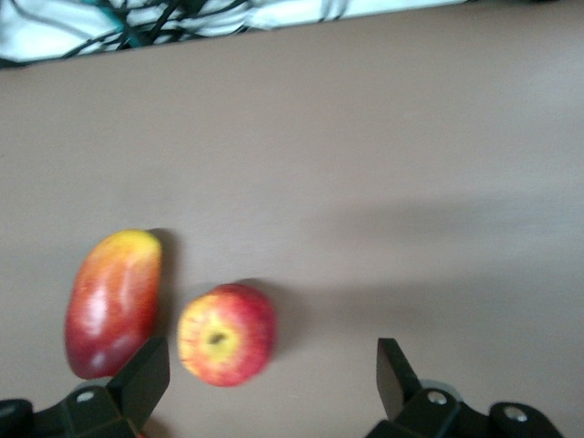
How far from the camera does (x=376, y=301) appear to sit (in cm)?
28.6

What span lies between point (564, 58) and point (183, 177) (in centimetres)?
32.6

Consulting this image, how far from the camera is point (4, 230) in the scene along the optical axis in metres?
0.32

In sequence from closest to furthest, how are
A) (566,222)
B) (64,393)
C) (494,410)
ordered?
(494,410) → (566,222) → (64,393)

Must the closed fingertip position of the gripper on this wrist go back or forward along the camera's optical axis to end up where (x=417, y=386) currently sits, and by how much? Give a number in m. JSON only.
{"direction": "back", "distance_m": 0.050}

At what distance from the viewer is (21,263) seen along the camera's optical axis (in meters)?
0.32

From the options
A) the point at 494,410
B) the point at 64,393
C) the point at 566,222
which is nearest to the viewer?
the point at 494,410

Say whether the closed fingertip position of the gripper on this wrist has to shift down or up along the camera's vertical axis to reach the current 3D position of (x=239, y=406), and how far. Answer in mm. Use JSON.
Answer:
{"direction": "down", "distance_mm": 92}

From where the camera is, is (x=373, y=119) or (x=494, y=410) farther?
(x=373, y=119)

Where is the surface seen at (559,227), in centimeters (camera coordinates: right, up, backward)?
(20.8, -0.4, -27.5)

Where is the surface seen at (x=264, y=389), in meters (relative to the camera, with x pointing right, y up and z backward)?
(-0.026, -0.138, -0.293)

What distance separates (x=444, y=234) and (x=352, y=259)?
3.02 inches

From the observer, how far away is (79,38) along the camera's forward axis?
0.33 meters

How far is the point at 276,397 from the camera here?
0.956 ft

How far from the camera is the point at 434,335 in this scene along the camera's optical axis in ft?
0.92

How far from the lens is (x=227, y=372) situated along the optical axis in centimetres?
23.5

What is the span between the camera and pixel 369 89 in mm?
295

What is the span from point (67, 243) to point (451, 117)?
13.79 inches

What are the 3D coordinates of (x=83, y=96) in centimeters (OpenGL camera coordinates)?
(-19.4, 11.6, -32.2)

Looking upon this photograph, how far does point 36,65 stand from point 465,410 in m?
0.42

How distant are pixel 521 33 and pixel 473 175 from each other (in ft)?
0.40

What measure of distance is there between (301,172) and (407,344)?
0.16 metres

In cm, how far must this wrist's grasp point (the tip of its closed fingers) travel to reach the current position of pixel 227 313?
8.0

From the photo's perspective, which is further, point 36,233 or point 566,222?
point 36,233

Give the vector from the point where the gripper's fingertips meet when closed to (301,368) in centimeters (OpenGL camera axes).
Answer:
(1.6, -5.7, -12.6)

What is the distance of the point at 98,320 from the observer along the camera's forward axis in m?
0.25
